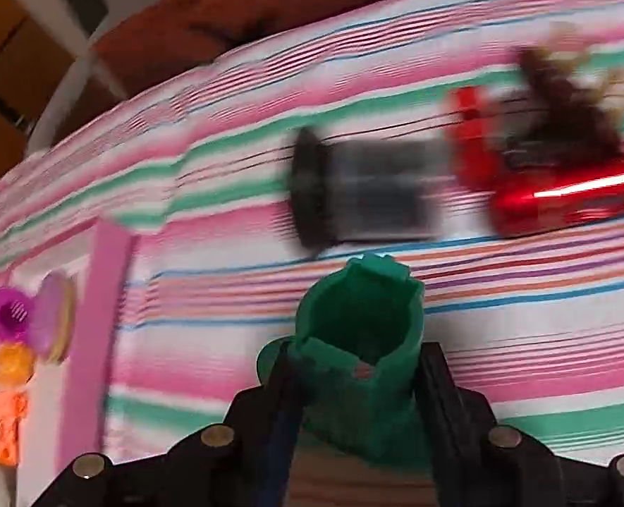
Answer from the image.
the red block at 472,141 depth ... 16.3 centimetres
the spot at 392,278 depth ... 11.4 centimetres
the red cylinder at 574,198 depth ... 14.6 centimetres
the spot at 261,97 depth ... 29.7 centimetres
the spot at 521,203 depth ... 15.4 centimetres
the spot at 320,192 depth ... 17.3 centimetres
